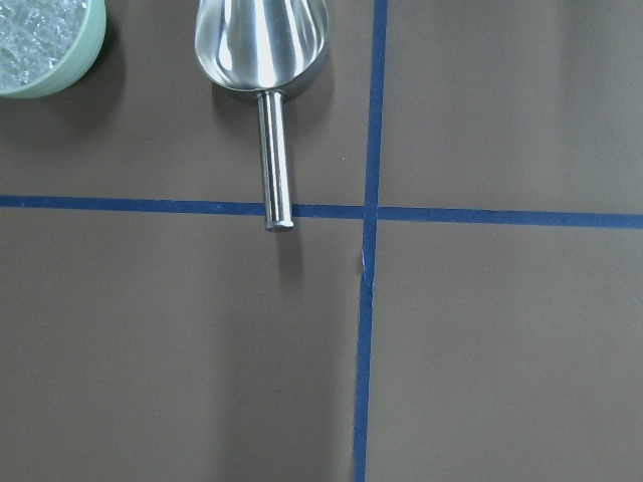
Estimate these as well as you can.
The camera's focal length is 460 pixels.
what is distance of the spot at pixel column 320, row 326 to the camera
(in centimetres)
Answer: Approximately 35.3 cm
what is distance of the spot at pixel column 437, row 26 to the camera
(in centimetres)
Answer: Approximately 35.2 cm
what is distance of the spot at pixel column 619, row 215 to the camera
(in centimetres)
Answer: Approximately 33.2 cm
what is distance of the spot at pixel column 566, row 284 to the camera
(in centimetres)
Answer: Approximately 33.4 cm
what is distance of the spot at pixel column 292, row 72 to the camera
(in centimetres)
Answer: Approximately 33.9 cm
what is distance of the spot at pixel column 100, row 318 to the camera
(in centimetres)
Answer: Approximately 37.5 cm
